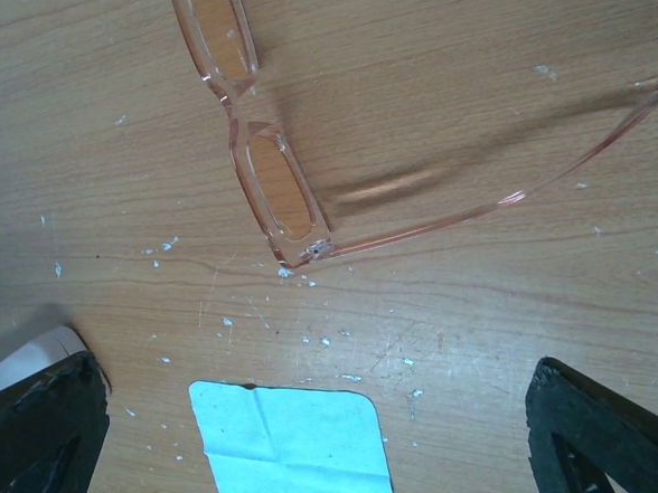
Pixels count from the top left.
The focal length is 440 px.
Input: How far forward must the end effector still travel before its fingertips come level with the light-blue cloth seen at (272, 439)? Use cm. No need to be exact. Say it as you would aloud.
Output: Eleven centimetres
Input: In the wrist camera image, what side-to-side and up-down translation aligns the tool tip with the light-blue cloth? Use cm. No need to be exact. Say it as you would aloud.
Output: Left by three centimetres, then down by eighteen centimetres
